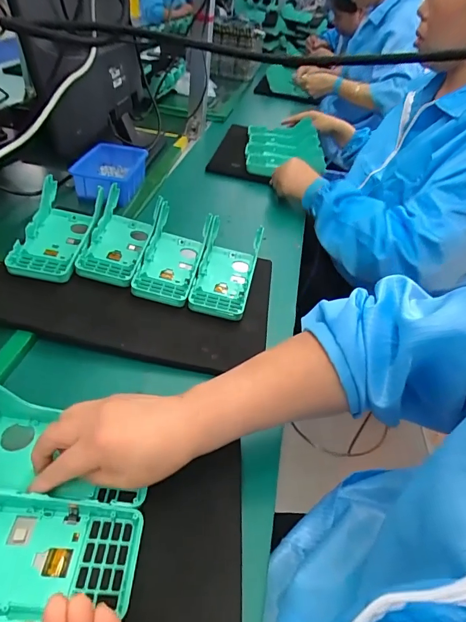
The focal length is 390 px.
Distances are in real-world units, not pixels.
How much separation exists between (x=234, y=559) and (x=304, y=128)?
1000 millimetres

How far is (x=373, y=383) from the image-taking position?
1.091ft

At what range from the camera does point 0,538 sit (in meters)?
0.29

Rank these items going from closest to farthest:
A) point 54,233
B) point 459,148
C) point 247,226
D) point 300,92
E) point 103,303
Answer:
point 103,303
point 54,233
point 459,148
point 247,226
point 300,92

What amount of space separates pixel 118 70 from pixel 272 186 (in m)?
0.38

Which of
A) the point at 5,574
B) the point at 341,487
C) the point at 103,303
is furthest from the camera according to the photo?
the point at 103,303

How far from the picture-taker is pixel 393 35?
4.286ft

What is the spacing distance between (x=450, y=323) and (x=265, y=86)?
1664 mm

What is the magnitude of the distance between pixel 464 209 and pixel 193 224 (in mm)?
533

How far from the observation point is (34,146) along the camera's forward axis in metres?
0.68

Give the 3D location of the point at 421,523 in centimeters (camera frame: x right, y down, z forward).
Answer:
(11.5, 12.9, 24.0)

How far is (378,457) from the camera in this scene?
23.96 inches

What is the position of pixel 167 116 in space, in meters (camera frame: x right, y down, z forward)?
(-0.190, -0.562, 1.140)

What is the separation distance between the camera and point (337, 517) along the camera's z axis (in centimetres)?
37.6

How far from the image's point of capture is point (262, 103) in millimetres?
1529

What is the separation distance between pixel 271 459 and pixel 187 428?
12.1cm

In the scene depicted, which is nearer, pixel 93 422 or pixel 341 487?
pixel 93 422

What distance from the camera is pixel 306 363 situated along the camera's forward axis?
0.34 metres

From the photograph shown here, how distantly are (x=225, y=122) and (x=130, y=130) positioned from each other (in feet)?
1.40

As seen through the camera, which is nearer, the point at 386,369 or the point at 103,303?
the point at 386,369

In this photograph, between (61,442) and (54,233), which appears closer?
(61,442)

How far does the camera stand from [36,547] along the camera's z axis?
0.29m

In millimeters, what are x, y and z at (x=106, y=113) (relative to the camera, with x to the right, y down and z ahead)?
(-232, -362, 720)
